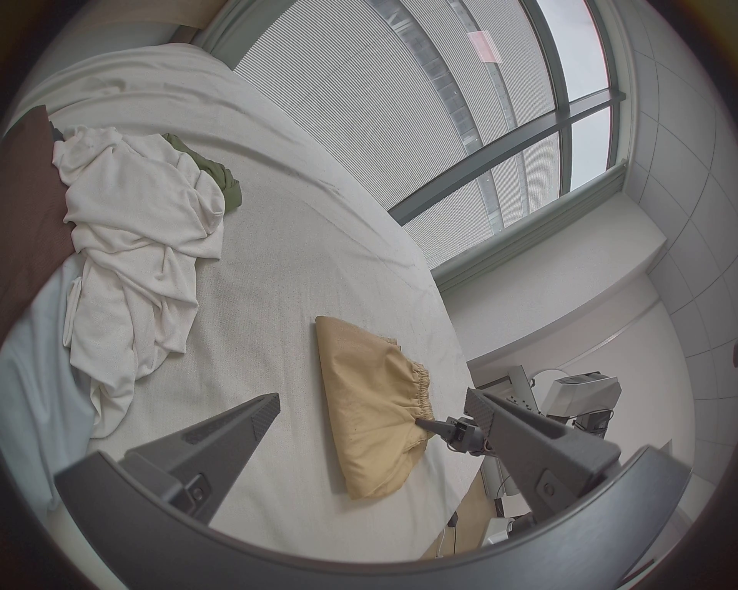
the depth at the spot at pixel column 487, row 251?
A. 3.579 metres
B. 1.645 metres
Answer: B.
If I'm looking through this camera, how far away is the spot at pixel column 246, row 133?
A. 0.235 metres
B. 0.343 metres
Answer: B.
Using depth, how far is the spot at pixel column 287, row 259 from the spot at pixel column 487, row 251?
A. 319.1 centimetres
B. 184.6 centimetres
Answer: B.
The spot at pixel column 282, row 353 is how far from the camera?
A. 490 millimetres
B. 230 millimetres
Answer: B.
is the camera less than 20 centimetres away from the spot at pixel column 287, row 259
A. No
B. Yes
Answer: A.
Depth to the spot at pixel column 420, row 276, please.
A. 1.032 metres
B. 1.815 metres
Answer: A.
